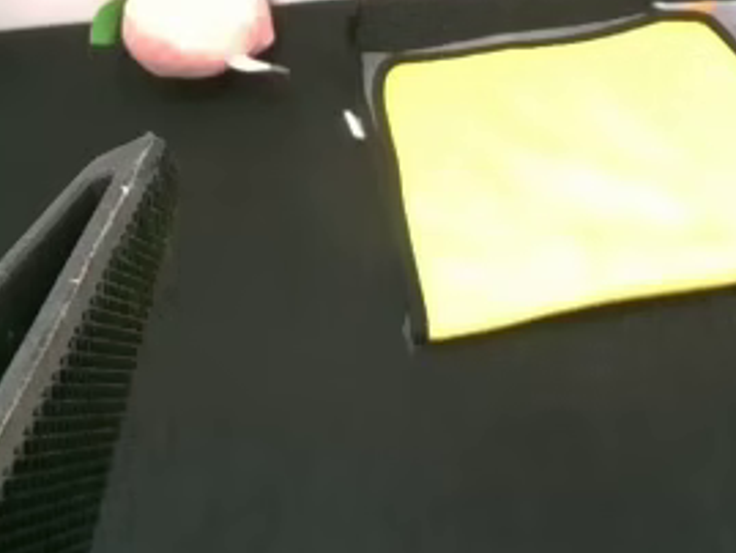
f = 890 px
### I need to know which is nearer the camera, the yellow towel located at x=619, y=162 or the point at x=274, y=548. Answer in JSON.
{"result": "point at x=274, y=548"}

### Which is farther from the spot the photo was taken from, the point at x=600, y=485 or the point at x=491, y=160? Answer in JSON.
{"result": "point at x=491, y=160"}

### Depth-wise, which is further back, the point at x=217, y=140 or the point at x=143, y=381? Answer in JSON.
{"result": "point at x=217, y=140"}

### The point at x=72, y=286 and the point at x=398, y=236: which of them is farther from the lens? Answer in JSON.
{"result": "point at x=398, y=236"}

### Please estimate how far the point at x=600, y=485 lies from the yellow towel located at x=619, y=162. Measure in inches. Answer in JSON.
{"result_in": 9.3}

